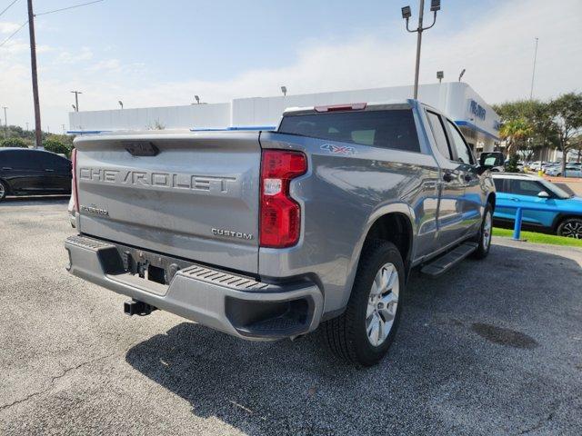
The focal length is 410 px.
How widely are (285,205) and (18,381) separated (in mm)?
2146

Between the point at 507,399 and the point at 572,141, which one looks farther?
the point at 572,141

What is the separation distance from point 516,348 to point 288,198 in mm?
2559

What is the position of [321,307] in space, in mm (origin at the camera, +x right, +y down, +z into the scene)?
(167, 491, 2248)

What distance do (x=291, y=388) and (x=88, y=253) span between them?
165 cm

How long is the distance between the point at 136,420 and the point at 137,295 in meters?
0.69

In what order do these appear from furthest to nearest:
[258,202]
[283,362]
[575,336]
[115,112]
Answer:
[115,112] > [575,336] > [283,362] > [258,202]

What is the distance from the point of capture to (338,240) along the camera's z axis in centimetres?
235

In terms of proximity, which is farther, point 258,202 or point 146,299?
point 146,299

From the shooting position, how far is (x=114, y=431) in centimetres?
221

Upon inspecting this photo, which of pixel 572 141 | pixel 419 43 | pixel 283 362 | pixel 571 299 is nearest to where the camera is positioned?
pixel 283 362

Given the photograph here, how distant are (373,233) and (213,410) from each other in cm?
166

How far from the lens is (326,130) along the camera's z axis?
4184mm

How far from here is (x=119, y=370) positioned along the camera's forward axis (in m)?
2.83

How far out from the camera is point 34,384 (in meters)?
2.62

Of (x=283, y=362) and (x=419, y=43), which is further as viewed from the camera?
(x=419, y=43)

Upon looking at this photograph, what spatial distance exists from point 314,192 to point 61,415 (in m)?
1.90

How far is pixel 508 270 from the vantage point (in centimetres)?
587

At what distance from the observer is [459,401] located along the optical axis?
2576mm

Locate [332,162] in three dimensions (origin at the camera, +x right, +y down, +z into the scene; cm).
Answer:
(23, -31, 230)

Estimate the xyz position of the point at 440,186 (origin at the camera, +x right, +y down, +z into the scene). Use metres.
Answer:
(1.43, -0.30, 3.91)

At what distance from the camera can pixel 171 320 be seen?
3.68m

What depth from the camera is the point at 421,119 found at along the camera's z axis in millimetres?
3863
